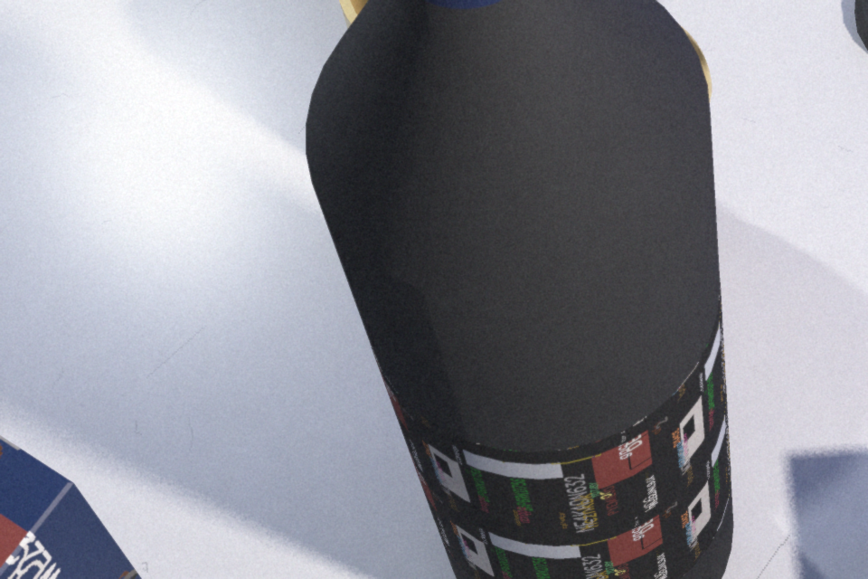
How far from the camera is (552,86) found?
437 millimetres

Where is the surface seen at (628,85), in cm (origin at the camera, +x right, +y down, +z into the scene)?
(3.9, -4.1, 45.1)

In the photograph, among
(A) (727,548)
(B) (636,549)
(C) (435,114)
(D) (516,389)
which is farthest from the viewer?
(A) (727,548)

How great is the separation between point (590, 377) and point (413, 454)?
0.324 ft

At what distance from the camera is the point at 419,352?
0.499 metres

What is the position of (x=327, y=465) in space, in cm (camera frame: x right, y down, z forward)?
(-3.4, 5.6, 70.7)

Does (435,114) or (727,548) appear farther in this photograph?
(727,548)

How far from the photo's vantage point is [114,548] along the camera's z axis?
526mm

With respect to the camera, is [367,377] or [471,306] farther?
[367,377]

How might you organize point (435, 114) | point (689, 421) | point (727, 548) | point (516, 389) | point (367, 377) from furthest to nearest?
point (367, 377), point (727, 548), point (689, 421), point (516, 389), point (435, 114)

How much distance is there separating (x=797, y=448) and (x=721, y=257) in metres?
0.071

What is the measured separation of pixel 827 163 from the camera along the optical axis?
0.733 m

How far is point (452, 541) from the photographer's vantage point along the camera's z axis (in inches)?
24.55

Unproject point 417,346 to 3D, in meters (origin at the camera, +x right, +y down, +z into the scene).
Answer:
(-0.004, 0.013, 0.496)

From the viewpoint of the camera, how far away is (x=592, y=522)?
1.871 ft

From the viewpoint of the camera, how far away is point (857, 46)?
0.753 m

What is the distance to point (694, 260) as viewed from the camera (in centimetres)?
49.4

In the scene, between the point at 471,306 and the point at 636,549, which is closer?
the point at 471,306

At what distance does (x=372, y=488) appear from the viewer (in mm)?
701

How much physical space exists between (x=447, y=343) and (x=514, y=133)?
6.4 centimetres

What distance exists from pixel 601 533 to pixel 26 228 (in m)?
0.275

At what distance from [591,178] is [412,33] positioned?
4.8 centimetres

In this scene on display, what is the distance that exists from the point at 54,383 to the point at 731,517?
22.7 cm
